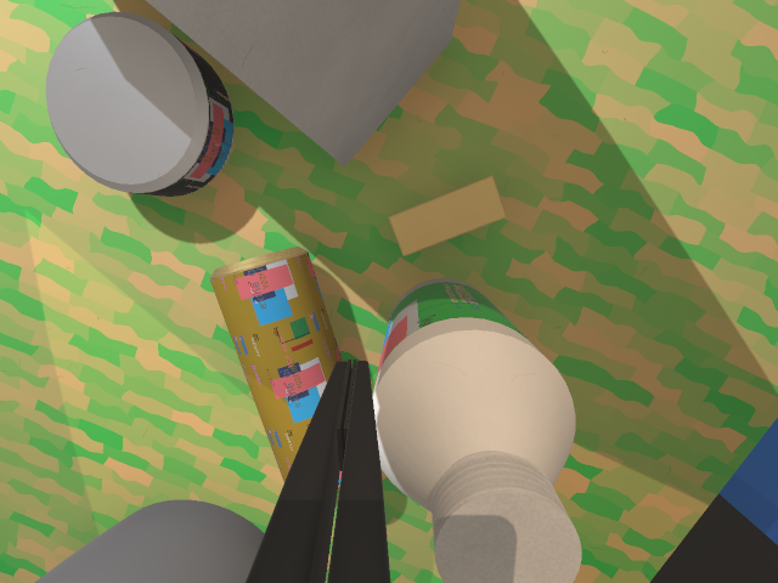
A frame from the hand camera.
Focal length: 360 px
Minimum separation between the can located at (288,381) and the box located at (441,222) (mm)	49
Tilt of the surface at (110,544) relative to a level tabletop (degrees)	79
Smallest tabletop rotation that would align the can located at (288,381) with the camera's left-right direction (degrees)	75
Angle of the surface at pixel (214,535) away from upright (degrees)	13
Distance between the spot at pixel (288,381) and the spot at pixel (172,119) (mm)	143
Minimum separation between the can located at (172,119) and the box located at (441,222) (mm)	100
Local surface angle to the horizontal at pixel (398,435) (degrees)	55
